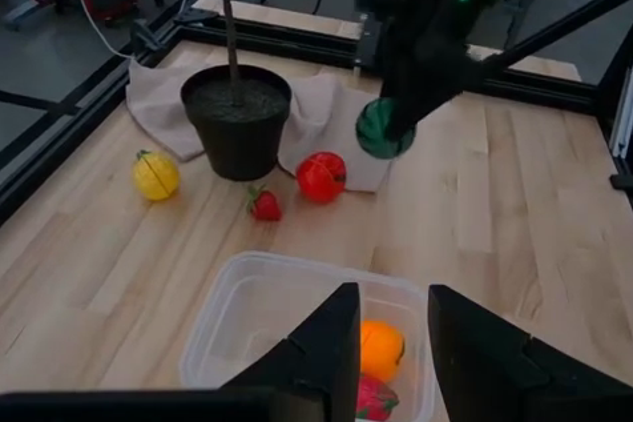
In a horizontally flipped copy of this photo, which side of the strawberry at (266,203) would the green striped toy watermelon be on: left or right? Left
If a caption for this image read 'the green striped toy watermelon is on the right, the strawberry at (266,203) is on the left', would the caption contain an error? No
